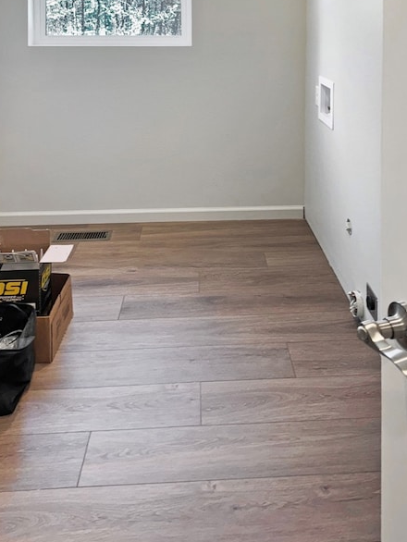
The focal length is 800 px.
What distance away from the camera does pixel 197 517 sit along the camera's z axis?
1.96 meters

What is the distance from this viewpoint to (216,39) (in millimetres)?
4985

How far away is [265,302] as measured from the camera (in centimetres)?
357

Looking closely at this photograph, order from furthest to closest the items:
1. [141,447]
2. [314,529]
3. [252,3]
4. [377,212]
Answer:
1. [252,3]
2. [377,212]
3. [141,447]
4. [314,529]

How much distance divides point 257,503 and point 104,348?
48.8 inches

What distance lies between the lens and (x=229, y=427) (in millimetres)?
2416

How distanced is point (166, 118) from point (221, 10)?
753mm

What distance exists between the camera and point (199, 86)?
16.5ft

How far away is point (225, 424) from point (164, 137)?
9.84ft

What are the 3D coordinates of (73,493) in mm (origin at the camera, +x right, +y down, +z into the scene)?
(-337, 579, 2092)

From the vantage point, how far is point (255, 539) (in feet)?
6.09

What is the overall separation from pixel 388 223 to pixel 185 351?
2.13 metres

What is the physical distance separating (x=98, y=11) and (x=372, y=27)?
2.58 m

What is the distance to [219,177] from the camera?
5178mm

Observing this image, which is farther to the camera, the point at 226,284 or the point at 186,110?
the point at 186,110

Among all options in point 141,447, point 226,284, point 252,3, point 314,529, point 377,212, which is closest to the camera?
point 314,529

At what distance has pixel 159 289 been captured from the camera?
12.5 feet

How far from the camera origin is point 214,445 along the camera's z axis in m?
2.31

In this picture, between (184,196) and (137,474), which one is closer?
(137,474)

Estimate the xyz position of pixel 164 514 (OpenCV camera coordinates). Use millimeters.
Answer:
(-97, 602, 1976)

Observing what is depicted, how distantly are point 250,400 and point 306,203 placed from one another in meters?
2.69

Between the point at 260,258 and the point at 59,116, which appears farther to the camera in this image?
the point at 59,116

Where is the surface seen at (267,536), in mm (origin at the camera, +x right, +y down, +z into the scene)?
(151, 622, 1862)
